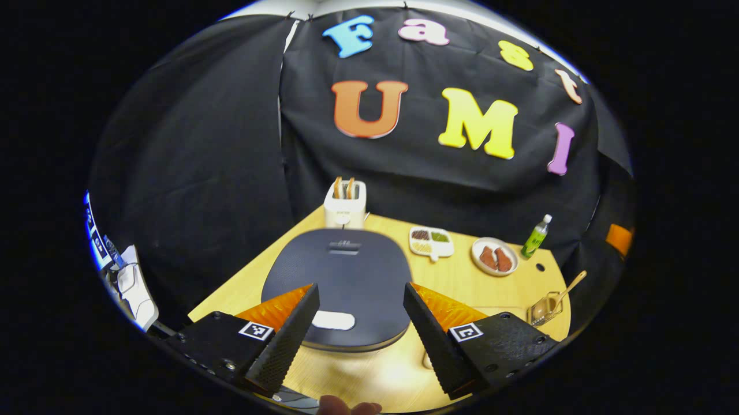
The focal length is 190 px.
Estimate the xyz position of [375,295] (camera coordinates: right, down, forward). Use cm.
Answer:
(0.9, 12.7, 21.7)

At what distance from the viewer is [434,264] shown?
0.49 metres

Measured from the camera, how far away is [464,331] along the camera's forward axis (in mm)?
63

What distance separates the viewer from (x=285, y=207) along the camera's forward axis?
2.923 feet

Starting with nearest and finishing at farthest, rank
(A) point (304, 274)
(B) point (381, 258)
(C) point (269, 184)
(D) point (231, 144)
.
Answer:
(A) point (304, 274) < (B) point (381, 258) < (D) point (231, 144) < (C) point (269, 184)

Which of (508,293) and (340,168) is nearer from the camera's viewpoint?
(508,293)

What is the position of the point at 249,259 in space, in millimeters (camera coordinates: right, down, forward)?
(-621, 286, 781)

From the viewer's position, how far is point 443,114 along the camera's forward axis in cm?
58.1

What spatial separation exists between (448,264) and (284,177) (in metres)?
0.82

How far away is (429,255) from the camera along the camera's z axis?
51.3 cm

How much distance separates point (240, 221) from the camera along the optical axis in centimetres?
70.1

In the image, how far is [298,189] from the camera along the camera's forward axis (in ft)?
2.93

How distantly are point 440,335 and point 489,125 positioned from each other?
0.79m

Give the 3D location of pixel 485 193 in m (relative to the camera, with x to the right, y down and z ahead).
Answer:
(0.491, -0.082, 0.662)

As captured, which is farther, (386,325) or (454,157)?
(454,157)

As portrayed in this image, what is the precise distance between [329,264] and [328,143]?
0.65 metres

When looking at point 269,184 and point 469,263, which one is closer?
point 469,263

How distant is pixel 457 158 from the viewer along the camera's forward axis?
644mm

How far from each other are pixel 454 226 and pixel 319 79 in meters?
0.99

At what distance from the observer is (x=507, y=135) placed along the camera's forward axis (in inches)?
20.59

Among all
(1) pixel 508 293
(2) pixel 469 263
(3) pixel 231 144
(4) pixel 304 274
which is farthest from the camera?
(3) pixel 231 144

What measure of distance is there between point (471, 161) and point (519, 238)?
515 mm

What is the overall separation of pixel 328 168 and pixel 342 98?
1.194 ft
